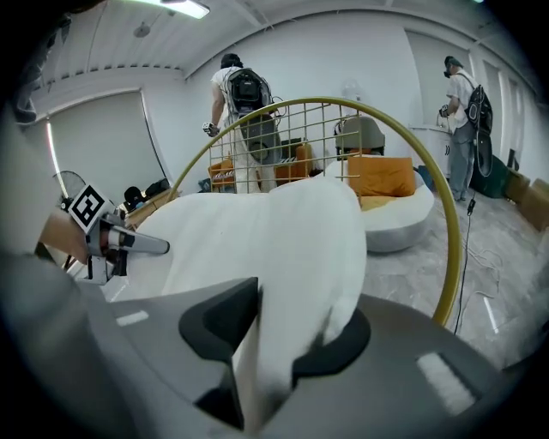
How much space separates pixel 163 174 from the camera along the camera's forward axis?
2120mm

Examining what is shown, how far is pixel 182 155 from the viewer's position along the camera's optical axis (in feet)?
7.18

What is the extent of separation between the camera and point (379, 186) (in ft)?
2.63

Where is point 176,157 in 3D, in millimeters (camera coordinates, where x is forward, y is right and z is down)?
(2096, -2007, -1212)

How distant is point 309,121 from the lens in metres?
1.71

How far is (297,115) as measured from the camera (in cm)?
171.5

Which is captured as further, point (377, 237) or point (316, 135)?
point (316, 135)

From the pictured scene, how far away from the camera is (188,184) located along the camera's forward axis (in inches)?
96.32

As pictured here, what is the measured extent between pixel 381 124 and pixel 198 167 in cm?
346.8

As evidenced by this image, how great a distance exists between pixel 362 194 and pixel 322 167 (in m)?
1.38

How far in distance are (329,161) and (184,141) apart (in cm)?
286.4

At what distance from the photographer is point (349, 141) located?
997mm

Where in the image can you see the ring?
(453, 249)

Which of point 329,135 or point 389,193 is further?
point 329,135

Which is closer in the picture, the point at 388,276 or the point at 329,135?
the point at 388,276

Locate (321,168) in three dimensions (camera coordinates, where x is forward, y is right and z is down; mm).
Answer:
(2082, 769, -841)

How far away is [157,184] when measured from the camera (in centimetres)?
192.1

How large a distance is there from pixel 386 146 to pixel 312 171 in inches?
48.59
